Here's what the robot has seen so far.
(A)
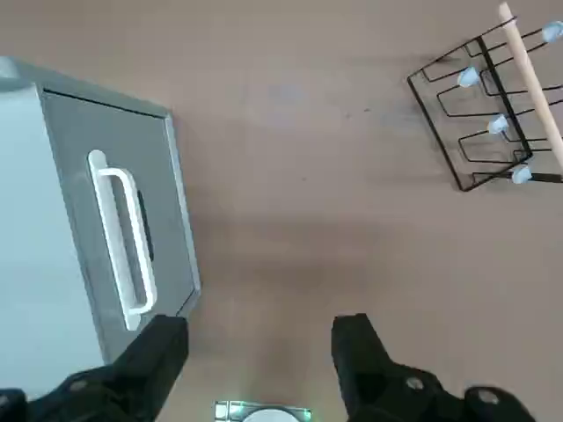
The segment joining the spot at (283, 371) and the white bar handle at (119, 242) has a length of 46.3 centimeters.
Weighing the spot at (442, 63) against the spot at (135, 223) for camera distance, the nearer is the spot at (135, 223).
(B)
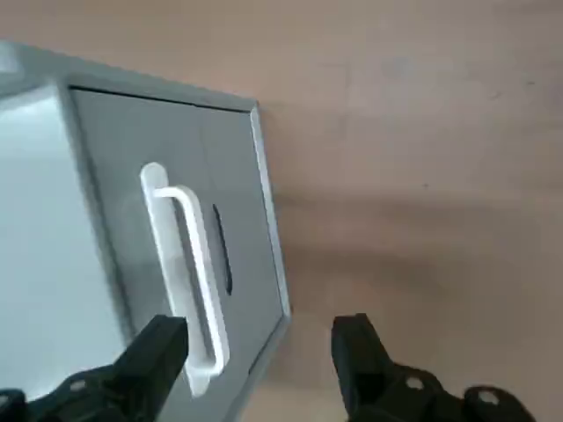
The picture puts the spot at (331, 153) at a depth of 47.8 centimeters.
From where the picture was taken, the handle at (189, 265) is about 29.5 centimeters away.
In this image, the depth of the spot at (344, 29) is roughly 43.7 centimeters.
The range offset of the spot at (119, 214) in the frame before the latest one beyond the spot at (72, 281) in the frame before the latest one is 6.2 centimeters.
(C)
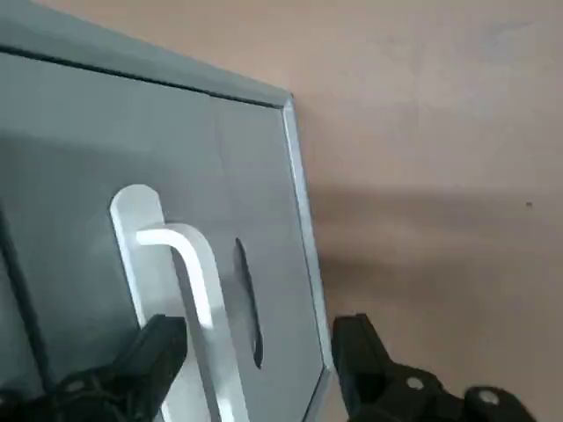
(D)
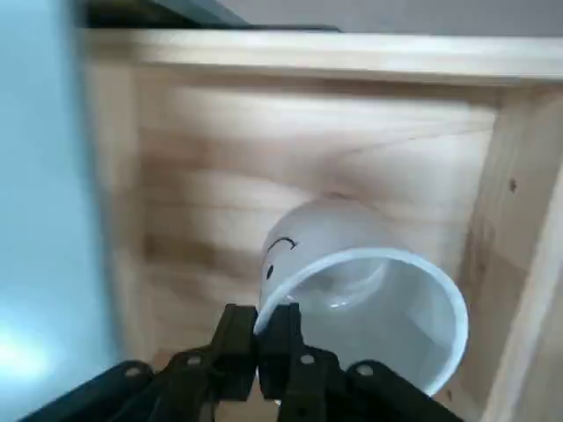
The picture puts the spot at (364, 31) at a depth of 37.1 centimeters.
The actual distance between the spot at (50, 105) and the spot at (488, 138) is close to 24.8 centimeters.
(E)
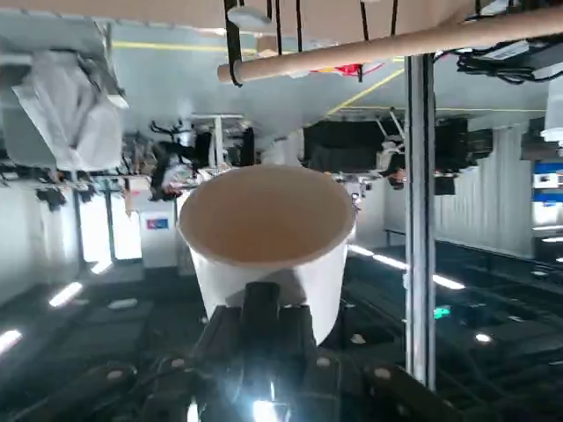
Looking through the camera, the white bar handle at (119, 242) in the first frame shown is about 37.2 centimeters away.
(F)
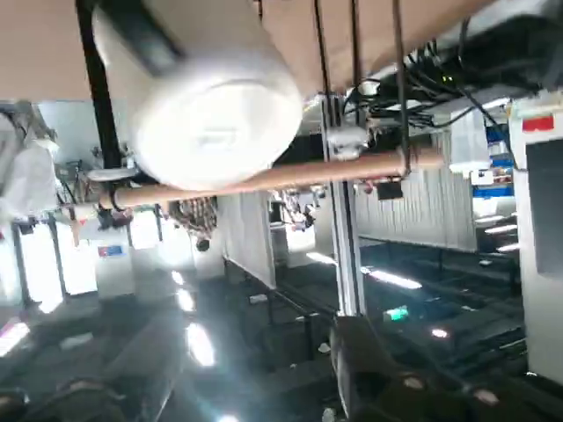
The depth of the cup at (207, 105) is 15.3 centimeters.
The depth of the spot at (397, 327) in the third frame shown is 39.2 centimeters.
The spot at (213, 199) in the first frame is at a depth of 62.0 centimeters.
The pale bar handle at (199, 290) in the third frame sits 15.0 centimeters from the camera.
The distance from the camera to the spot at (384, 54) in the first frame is 56.7 centimeters.
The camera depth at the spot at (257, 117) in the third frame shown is 30.1 centimeters.
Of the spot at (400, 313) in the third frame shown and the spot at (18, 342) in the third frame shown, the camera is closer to the spot at (18, 342) in the third frame shown.
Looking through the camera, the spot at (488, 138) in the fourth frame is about 23.0 centimeters away.
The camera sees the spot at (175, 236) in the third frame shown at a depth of 14.8 centimeters.
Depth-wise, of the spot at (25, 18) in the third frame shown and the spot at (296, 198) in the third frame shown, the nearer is the spot at (25, 18) in the third frame shown.
